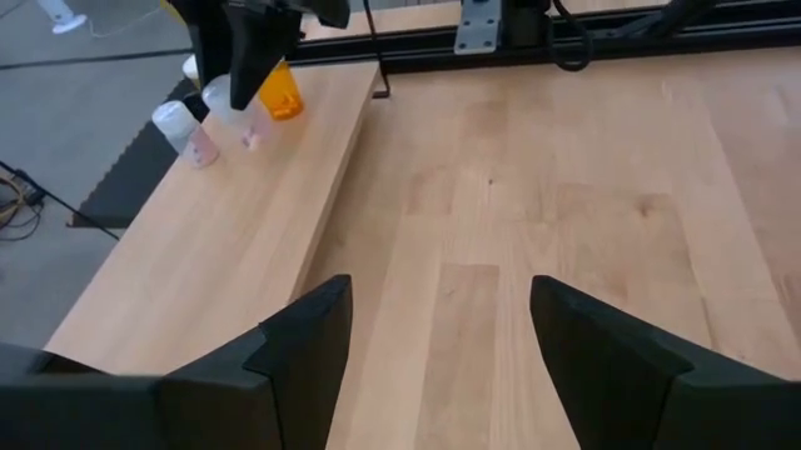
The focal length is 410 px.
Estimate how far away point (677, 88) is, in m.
0.410
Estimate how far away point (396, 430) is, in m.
0.271
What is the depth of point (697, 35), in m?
0.424
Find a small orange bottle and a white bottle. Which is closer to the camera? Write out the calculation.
Small orange bottle: at (279, 94), depth ~ 41.4 cm
White bottle: at (177, 123), depth ~ 37.4 cm
Depths: 37.4 < 41.4
Answer: white bottle
